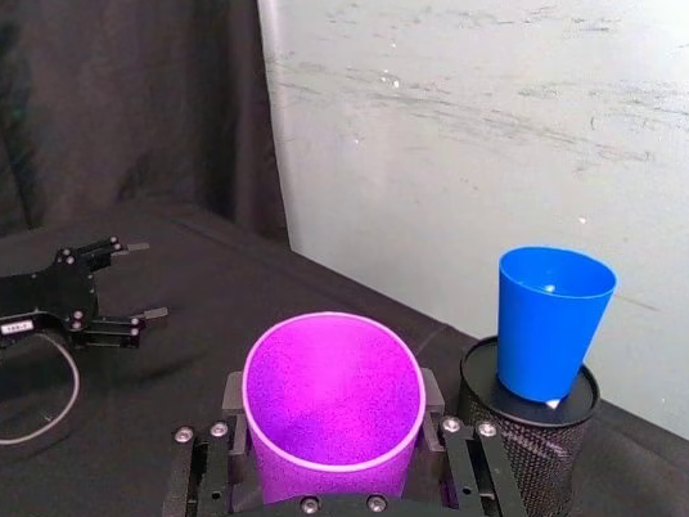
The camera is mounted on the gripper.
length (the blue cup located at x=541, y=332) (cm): 9.5
